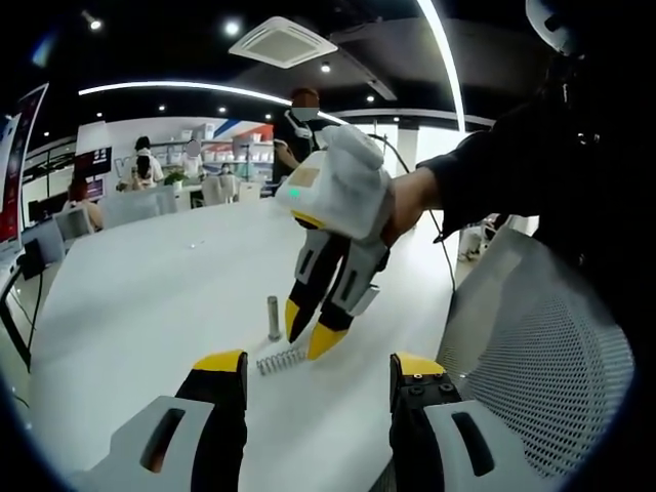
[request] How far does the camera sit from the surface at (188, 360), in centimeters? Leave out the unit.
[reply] 18.6
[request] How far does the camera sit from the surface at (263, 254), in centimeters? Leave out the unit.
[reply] 48.8
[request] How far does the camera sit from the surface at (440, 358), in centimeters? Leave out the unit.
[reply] 22.7
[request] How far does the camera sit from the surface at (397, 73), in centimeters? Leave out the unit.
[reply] 266.6
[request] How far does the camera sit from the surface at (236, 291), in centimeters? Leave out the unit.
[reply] 33.4
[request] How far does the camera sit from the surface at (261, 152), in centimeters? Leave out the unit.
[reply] 431.4
